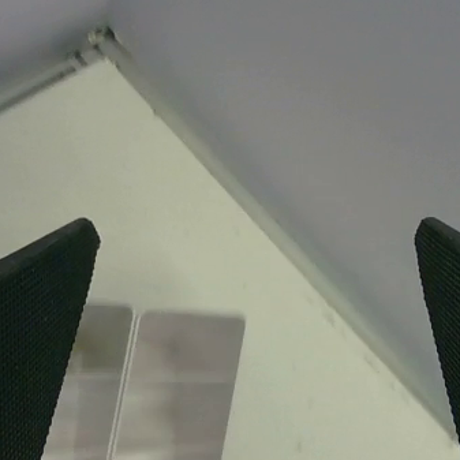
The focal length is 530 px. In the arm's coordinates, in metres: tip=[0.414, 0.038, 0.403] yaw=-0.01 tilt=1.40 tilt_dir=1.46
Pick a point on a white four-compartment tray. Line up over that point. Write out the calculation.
White four-compartment tray: pixel (154, 384)
Going straight down, the gripper lands at: (11, 404)
Error right in the picture ≈ 0.087 m
Error up in the picture ≈ 0.012 m
Picture right, in the arm's axes = (cos(yaw), sin(yaw)) = (cos(-0.01), sin(-0.01)) = (1.000, -0.010)
Picture up, in the arm's axes = (-sin(yaw), cos(yaw)) = (0.010, 1.000)
Move = error right × picture right + error up × picture up = 0.087 × (1.000, -0.010) + 0.012 × (0.010, 1.000) = (0.087, 0.011) m
Goal = tip + move = (0.414, 0.038) + (0.087, 0.011) = (0.501, 0.049) m
Distance to move = √(0.087² + 0.011²) = 0.088 m
Lined up before moving (within 0.02 m)? 0.088 ≥ 0.02, so no
